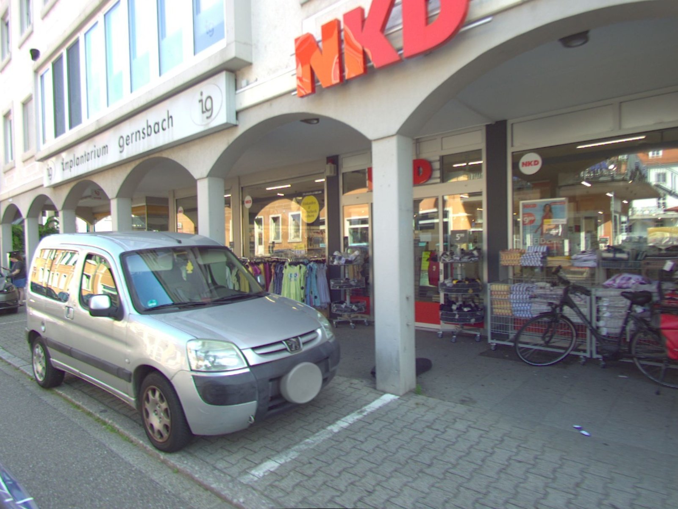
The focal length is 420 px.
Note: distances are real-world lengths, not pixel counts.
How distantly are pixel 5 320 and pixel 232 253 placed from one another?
9006 millimetres

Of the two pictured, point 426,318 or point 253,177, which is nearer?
point 426,318

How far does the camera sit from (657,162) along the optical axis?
29.1 ft

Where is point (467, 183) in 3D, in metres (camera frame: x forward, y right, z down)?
(6.77, 2.03, -1.10)

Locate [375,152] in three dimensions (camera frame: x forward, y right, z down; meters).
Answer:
(4.28, 0.37, -1.00)

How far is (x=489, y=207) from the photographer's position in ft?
21.4

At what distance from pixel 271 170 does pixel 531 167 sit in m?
5.69

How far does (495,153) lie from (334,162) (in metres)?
3.22

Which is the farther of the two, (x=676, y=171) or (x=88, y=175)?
(x=676, y=171)

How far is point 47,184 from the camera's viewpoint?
1033 cm

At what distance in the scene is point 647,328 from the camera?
13.9 feet

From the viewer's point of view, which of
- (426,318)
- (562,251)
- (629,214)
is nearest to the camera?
(629,214)

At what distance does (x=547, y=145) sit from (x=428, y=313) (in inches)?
124

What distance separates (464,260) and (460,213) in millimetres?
15733

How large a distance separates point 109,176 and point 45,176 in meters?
3.48

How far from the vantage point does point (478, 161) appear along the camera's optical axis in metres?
7.77

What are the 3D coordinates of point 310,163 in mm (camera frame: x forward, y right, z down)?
(8958, -606, -1875)

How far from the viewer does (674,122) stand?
511 cm

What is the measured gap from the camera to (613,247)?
563cm

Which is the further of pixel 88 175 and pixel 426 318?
pixel 88 175

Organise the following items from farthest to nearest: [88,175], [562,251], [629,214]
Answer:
[88,175]
[562,251]
[629,214]

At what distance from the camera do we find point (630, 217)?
18.1 feet

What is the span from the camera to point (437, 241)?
463 inches
